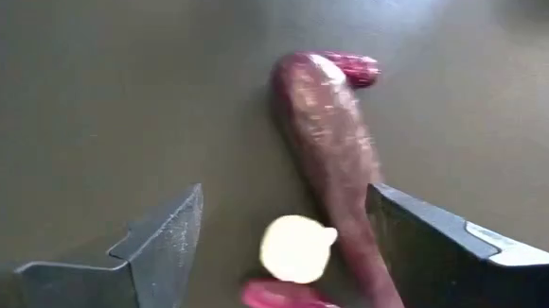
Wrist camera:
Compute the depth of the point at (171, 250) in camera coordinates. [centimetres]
Looks like 7.5 centimetres.
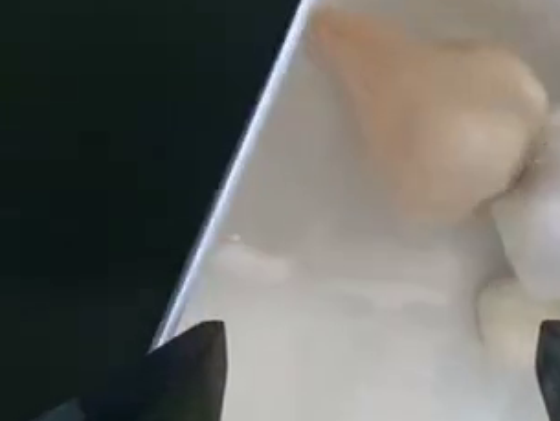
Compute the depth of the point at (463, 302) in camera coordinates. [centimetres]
Looks like 19.1 centimetres.
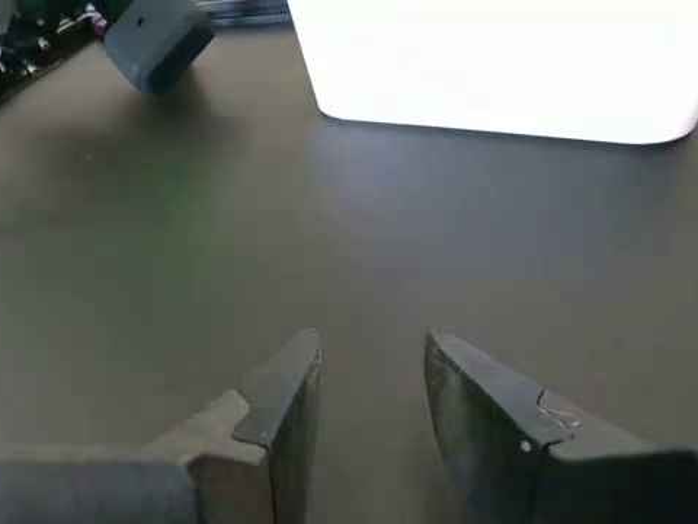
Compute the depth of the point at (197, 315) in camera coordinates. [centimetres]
Looks like 16.1 centimetres.
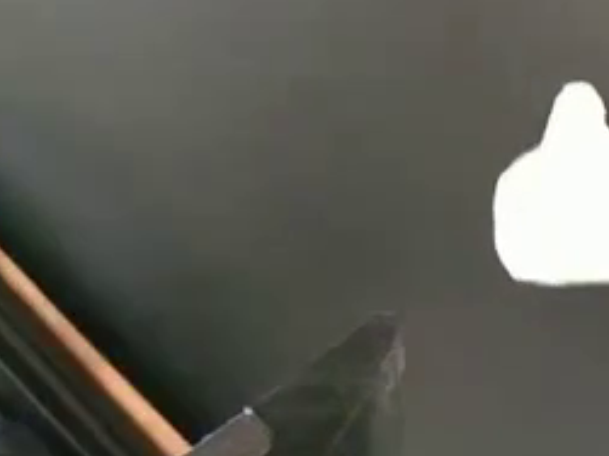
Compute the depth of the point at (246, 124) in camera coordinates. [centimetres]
Looks like 18.5 centimetres.
